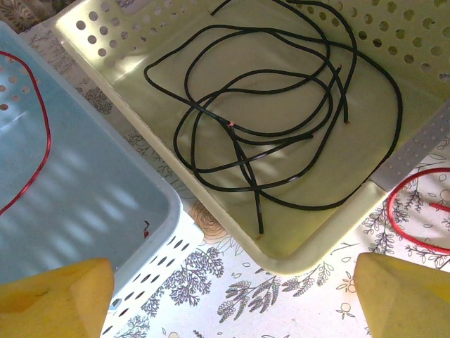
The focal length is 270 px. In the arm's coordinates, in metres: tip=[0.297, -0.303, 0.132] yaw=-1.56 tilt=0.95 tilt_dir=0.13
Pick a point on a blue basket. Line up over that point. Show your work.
Blue basket: at (85, 212)
Spot straight below the gripper: (259, 291)
Error right in the image ≈ -0.152 m
Error up in the image ≈ 0.069 m
Image right, in the arm's axes = (cos(yaw), sin(yaw)) = (cos(-1.56), sin(-1.56)) = (0.011, -1.000)
Image up, in the arm's axes = (-sin(yaw), cos(yaw)) = (1.000, 0.011)
Move = error right * image right + error up * image up = -0.152 * (0.011, -1.000) + 0.069 * (1.000, 0.011) = (0.067, 0.153) m
Target = tip + move = (0.297, -0.303) + (0.067, 0.153) = (0.364, -0.150) m
Length of the move = sqrt(0.067^2 + 0.153^2) = 0.167 m
Lined up before moving (within 0.02 m)? 0.167 >= 0.02, so no
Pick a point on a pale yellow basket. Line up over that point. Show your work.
Pale yellow basket: at (295, 261)
Spot straight below the gripper: (259, 291)
Error right in the image ≈ 0.023 m
Error up in the image ≈ 0.006 m
Image right, in the arm's axes = (cos(yaw), sin(yaw)) = (cos(-1.56), sin(-1.56)) = (0.011, -1.000)
Image up, in the arm's axes = (-sin(yaw), cos(yaw)) = (1.000, 0.011)
Move = error right * image right + error up * image up = 0.023 * (0.011, -1.000) + 0.006 * (1.000, 0.011) = (0.006, -0.023) m
Target = tip + move = (0.297, -0.303) + (0.006, -0.023) = (0.303, -0.326) m
Length of the move = sqrt(0.006^2 + (-0.023)^2) = 0.024 m
Lined up before moving (within 0.02 m)? 0.024 >= 0.02, so no
